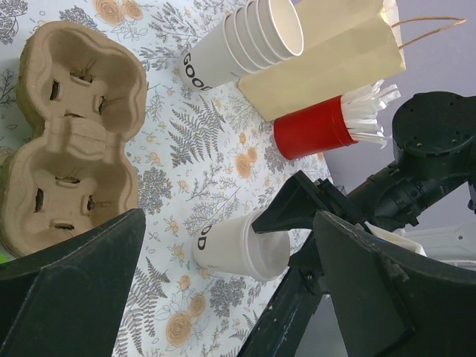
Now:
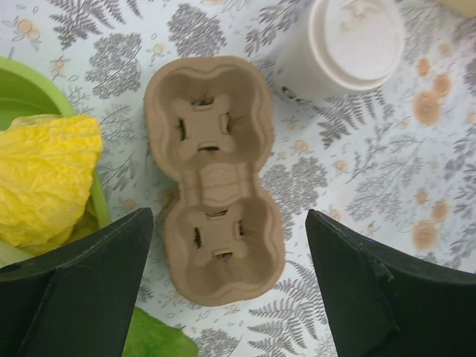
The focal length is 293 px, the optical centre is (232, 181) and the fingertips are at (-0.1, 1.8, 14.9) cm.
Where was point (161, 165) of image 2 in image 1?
[32, 95]
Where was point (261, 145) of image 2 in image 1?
[133, 120]
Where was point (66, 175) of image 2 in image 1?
out of view
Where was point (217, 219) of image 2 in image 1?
[67, 186]
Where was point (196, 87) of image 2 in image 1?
[84, 57]
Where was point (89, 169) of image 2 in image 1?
out of view
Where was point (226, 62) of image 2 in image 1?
[119, 48]
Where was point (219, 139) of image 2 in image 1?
[88, 114]
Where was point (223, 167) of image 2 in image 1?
[95, 124]
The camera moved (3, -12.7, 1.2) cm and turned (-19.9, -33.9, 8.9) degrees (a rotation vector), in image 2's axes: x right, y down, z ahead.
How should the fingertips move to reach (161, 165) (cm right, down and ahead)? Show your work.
In image 1: (32, 95)
Lens distortion: small
Without the rotation = (32, 95) rotated by (19.9, 33.9, -8.9) degrees = (201, 17)
Parallax in y = 17 − 165 = -148 px
Pixels from centre = 17 − 181 = -164 px
Depth = (focal length × move down − pixels from centre × move ahead) / parallax = (293 × (-12.7) − (-164) × 1.2) / (-148) = (-3721.1 − (-196.8)) / (-148) = -3524.3 / (-148) = 23.8 cm
Right of the camera = (x − centre x) × depth / focal length = (161 − 232) × 23.8 / 293 = -5.8 cm
Down from the camera = (y − centre y) × depth / focal length = (165 − 181) × 23.8 / 293 = -1.3 cm
Offset = (right, down, depth) − fingertips = (-5.8, -1.3, 23.8) − (-0.1, 1.8, 14.9) = (-5.7, -3.1, 8.9) cm
If I closed now, would that point be between the fingertips? no
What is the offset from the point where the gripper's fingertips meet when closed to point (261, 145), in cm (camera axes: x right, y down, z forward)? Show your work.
In image 1: (133, 120)
Lens distortion: small
Without the rotation = (133, 120) rotated by (19.9, 33.9, -8.9) degrees = (293, 6)
Parallax in y = 6 − 145 = -139 px
Pixels from centre = 6 − 181 = -175 px
Depth = (focal length × move down − pixels from centre × move ahead) / parallax = (293 × (-12.7) − (-175) × 1.2) / (-139) = (-3721.1 − (-210)) / (-139) = -3511.1 / (-139) = 25.3 cm
Right of the camera = (x − centre x) × depth / focal length = (261 − 232) × 25.3 / 293 = 2.5 cm
Down from the camera = (y − centre y) × depth / focal length = (145 − 181) × 25.3 / 293 = -3.1 cm
Offset = (right, down, depth) − fingertips = (2.5, -3.1, 25.3) − (-0.1, 1.8, 14.9) = (2.6, -4.9, 10.4) cm
If I closed now, would that point be between the fingertips? no
